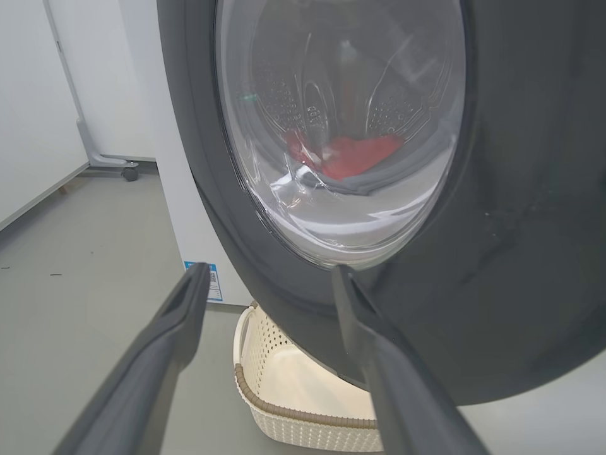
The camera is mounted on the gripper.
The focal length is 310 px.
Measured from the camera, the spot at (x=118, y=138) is 1.038 metres away.
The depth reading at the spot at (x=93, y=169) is 1.077 metres.
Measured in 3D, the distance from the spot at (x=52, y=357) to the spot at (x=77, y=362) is 0.055 metres.
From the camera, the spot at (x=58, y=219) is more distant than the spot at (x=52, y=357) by 0.341 metres.
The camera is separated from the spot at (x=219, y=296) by 0.604 metres.
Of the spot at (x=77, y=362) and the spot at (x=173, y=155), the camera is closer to the spot at (x=173, y=155).
